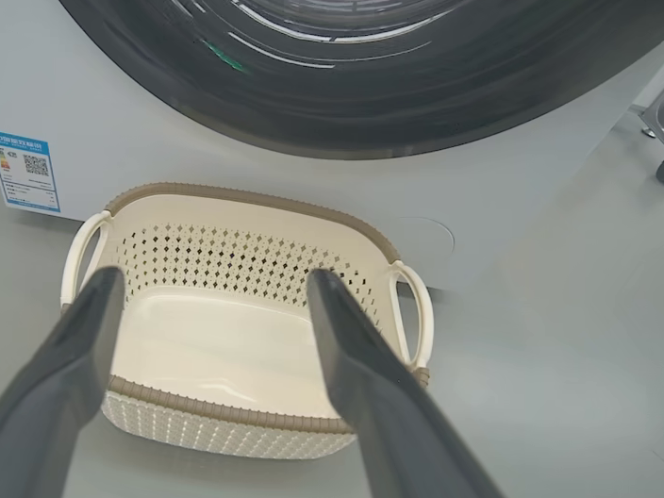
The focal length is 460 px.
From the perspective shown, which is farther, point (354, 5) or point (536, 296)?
point (536, 296)

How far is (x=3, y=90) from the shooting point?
324 mm

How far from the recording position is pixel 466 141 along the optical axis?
35.8 cm

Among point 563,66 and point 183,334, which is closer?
point 563,66

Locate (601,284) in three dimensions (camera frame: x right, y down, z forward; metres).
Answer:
(0.348, 0.044, 0.703)

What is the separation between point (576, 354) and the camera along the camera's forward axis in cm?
60.1

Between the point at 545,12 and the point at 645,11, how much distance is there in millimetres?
52

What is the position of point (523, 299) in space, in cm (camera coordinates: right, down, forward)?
(22.6, 5.9, 63.0)

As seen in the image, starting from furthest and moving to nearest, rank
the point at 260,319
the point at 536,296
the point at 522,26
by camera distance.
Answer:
the point at 536,296, the point at 260,319, the point at 522,26

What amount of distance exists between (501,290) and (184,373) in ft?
1.31

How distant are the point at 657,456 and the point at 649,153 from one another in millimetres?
674

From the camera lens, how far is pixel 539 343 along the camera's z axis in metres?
0.59

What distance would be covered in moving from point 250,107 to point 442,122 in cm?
13.4

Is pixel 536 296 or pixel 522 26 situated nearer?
pixel 522 26

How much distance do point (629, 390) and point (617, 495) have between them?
13.7 cm

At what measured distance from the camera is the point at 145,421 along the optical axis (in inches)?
12.21

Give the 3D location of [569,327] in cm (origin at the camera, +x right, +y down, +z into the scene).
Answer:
(27.3, 9.0, 62.5)

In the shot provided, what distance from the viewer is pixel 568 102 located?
376mm

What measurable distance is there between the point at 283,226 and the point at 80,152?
0.648 feet

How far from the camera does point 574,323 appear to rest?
2.086 feet

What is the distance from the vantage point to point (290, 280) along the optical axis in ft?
1.53

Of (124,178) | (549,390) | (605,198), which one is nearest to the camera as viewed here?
(124,178)

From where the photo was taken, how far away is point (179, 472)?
1.192 feet
